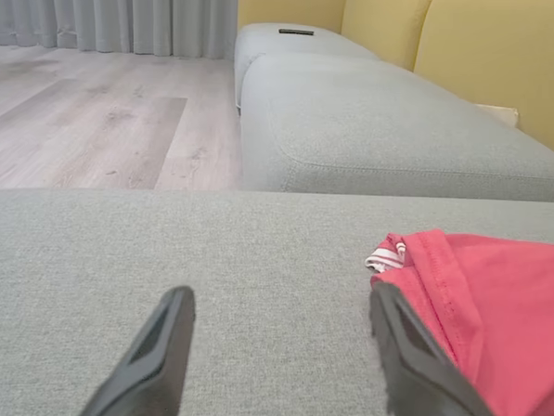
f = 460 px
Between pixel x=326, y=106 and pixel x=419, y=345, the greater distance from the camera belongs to pixel x=326, y=106.
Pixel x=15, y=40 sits 359 cm from the camera.
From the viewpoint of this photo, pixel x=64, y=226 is 39 cm away.
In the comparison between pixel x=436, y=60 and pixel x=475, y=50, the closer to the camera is pixel x=475, y=50.
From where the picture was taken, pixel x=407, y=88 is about 113 cm away.
